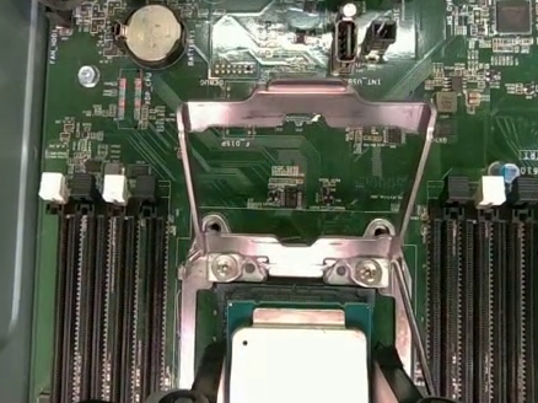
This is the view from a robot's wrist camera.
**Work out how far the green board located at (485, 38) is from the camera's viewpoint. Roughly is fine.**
16 cm.

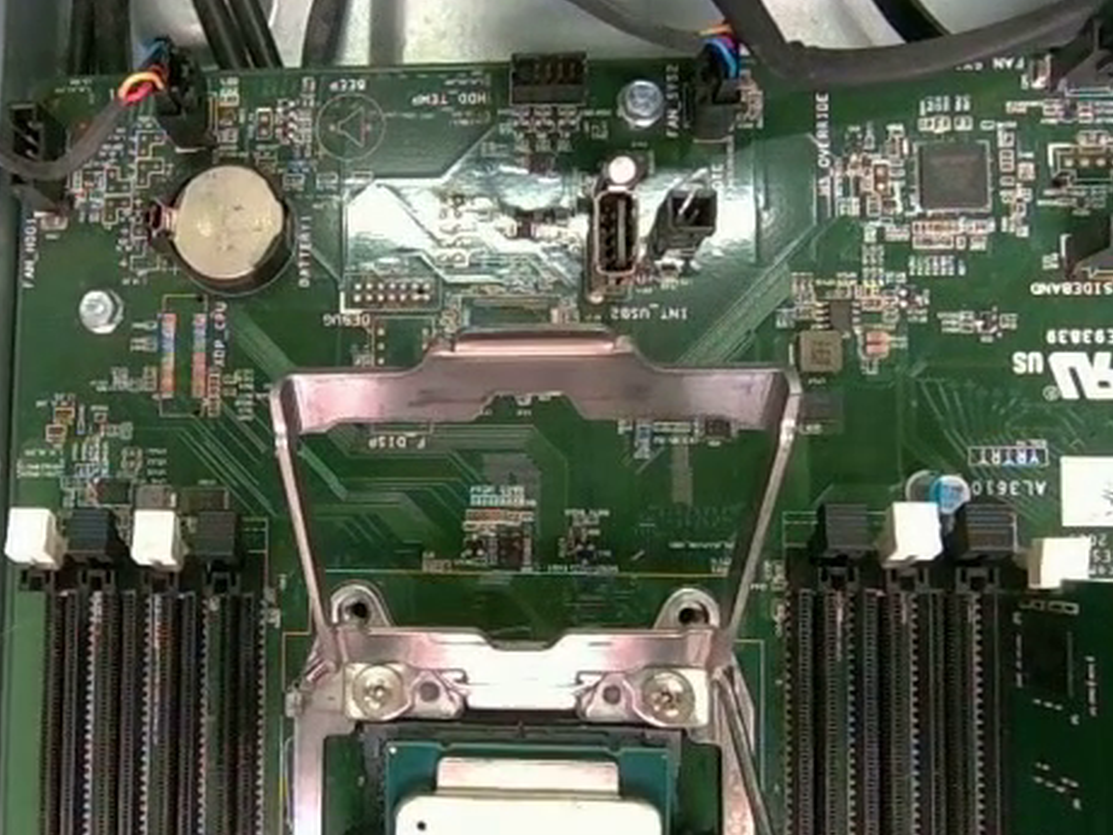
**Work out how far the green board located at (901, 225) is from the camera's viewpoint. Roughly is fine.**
16 cm.

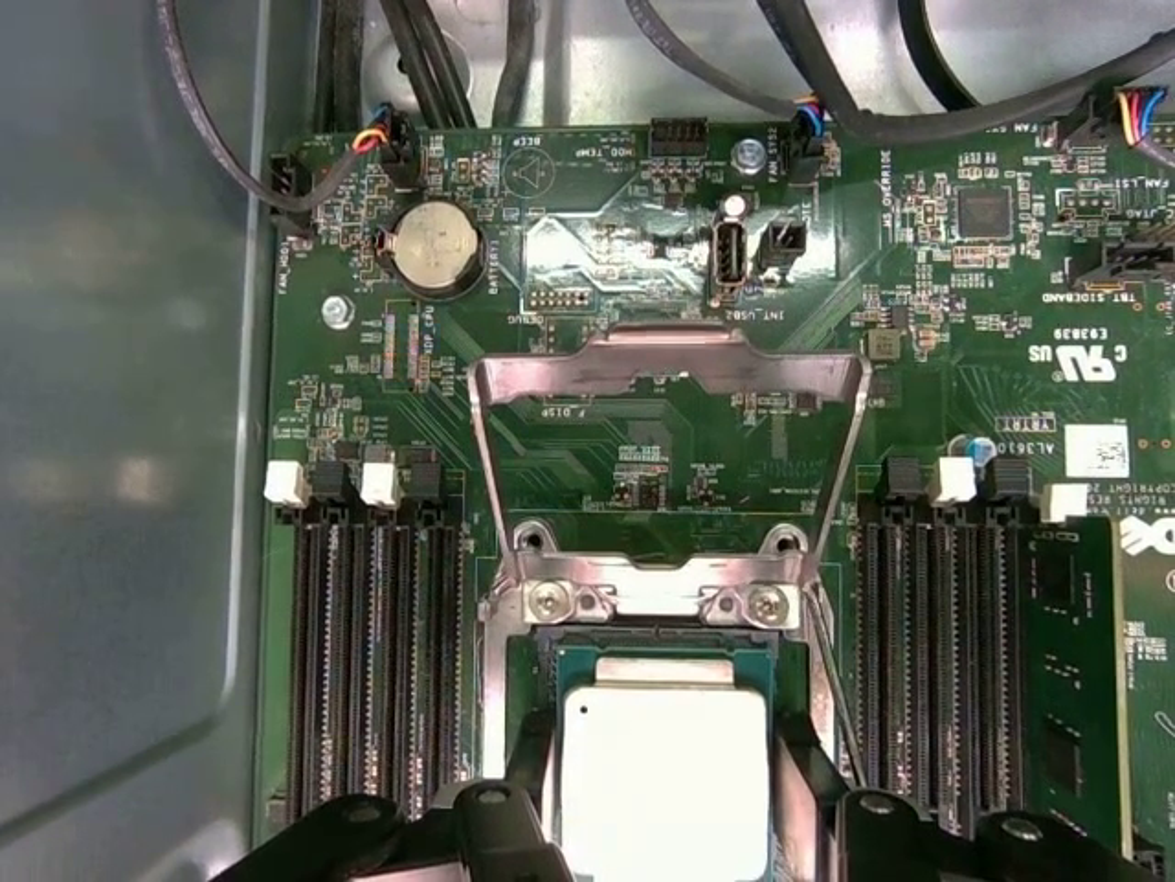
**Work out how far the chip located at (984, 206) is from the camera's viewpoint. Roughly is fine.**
16 cm.

